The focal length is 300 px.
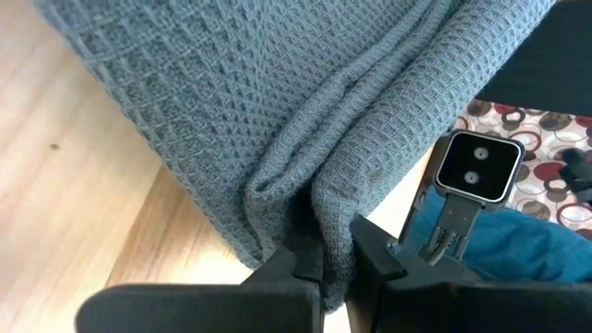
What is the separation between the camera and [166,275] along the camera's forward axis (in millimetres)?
85

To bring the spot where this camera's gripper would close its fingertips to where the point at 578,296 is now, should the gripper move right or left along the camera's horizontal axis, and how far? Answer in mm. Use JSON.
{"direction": "right", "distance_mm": 22}

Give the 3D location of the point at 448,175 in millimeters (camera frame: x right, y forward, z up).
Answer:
(104, 206, -4)

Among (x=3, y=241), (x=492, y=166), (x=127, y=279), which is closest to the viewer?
(x=3, y=241)

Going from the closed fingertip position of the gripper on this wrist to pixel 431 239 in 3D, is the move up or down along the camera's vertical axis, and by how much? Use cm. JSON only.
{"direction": "down", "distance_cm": 3.1}

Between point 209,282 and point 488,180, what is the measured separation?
0.183 metres

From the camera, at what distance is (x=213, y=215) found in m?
0.089

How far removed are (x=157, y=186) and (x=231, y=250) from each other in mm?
37

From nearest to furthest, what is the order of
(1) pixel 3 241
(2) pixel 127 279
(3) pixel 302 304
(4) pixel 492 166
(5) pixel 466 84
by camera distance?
(3) pixel 302 304 < (1) pixel 3 241 < (2) pixel 127 279 < (5) pixel 466 84 < (4) pixel 492 166

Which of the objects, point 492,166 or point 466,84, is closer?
point 466,84

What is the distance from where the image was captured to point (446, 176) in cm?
20.6

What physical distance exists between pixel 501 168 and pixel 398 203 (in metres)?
0.070

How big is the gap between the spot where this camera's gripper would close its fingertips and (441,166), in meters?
0.137

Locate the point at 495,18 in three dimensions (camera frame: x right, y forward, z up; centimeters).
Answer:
(7.4, 11.1, 5.7)

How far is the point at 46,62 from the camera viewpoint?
0.053m

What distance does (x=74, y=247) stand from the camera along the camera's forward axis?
0.214 feet

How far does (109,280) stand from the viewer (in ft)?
0.239

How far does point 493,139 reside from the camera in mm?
199

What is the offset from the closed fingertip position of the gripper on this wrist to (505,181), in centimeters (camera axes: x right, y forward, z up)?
(12.2, 8.0, 1.1)

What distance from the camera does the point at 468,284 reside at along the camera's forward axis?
3.5cm

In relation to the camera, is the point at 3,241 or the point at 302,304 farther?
the point at 3,241

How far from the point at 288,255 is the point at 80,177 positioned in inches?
1.86

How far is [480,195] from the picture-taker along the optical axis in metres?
0.193

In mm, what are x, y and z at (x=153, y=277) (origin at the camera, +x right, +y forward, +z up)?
(-40, 82, -30)

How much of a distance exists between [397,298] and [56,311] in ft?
0.240

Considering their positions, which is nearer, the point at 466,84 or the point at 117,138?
the point at 117,138

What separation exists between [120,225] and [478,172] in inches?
8.11
